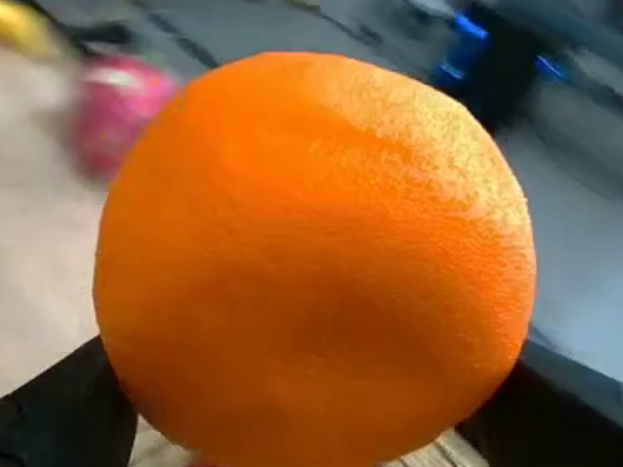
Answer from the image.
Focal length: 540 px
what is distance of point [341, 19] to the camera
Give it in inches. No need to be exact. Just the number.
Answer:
129
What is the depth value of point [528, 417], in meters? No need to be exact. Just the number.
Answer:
0.08
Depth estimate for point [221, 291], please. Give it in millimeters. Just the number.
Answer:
77
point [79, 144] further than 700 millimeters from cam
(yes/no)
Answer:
No
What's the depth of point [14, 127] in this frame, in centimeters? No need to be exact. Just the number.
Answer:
47
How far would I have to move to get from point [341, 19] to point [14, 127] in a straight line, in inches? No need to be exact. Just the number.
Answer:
121
